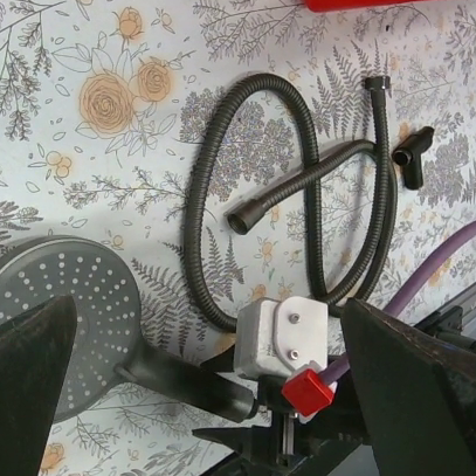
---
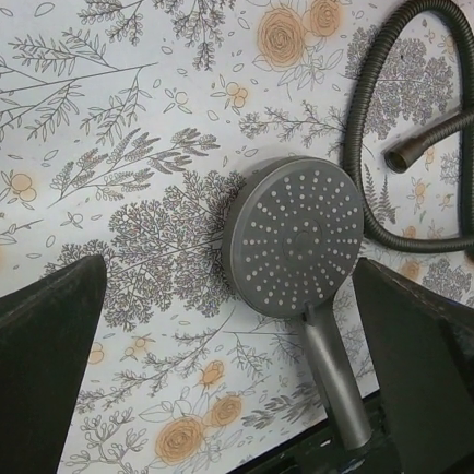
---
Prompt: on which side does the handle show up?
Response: right

